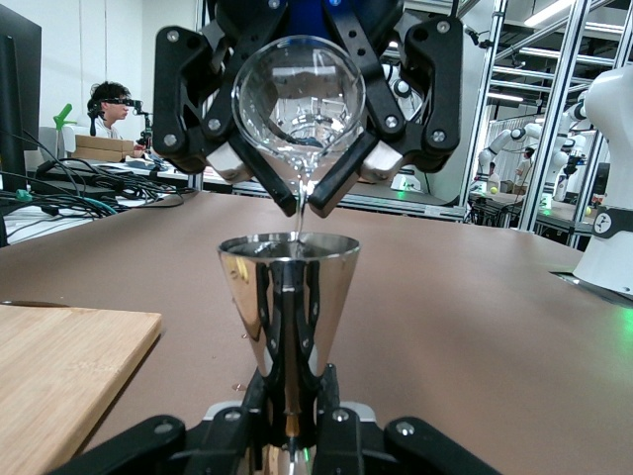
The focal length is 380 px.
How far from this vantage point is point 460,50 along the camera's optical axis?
183mm

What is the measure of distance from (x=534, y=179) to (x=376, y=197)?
79.6 centimetres

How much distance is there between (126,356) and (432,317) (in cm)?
34.5

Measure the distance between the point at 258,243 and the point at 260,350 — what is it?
0.140 feet

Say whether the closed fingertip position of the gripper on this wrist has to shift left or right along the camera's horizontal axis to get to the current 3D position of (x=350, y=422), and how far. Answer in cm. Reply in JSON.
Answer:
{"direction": "right", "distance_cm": 2.0}

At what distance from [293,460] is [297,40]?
178 millimetres

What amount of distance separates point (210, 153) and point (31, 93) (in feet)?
3.39

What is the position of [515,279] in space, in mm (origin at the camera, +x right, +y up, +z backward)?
(359, -69, -697)

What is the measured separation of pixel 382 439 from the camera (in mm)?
112

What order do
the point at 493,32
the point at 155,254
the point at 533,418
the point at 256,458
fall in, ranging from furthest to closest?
the point at 493,32
the point at 155,254
the point at 533,418
the point at 256,458

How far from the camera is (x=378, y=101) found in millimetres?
189

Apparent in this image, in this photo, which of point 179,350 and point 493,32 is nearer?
point 179,350

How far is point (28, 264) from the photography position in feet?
1.57

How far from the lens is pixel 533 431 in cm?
27.9

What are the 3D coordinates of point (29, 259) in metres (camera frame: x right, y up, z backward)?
(-0.383, -0.024, -0.501)

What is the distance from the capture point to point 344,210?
4.450 feet

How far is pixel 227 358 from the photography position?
1.076 feet

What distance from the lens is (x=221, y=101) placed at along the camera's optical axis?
0.20m

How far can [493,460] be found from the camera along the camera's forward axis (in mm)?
246

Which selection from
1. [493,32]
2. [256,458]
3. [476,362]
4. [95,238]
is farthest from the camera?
[493,32]

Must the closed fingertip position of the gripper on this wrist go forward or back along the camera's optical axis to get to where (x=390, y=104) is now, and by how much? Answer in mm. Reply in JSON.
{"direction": "forward", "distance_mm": 22}

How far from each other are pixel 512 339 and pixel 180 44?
1.435 ft

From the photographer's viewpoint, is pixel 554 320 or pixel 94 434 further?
pixel 554 320

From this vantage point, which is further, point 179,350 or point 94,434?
point 179,350

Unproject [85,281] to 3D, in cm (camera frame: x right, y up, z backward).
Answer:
(-27.8, -4.7, -45.2)

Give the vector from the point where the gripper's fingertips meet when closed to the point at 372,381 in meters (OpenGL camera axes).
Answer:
(0.054, -0.055, -0.156)

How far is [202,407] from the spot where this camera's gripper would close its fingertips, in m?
0.13
